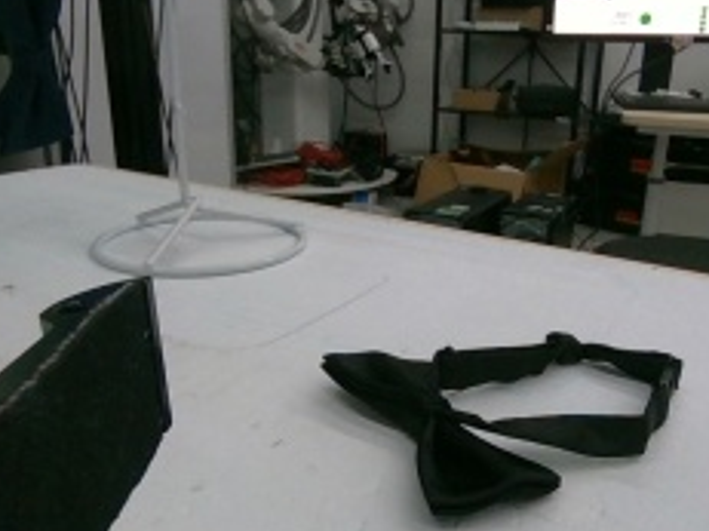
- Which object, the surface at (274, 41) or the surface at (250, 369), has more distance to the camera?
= surface at (274, 41)
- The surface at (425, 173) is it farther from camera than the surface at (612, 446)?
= yes
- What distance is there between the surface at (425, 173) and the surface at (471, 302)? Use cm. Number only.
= 251.9
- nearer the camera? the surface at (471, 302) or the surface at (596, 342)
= surface at (596, 342)
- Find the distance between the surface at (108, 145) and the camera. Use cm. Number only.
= 164.8
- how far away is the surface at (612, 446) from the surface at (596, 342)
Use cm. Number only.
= 10.3
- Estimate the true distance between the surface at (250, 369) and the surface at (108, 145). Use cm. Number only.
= 150.1
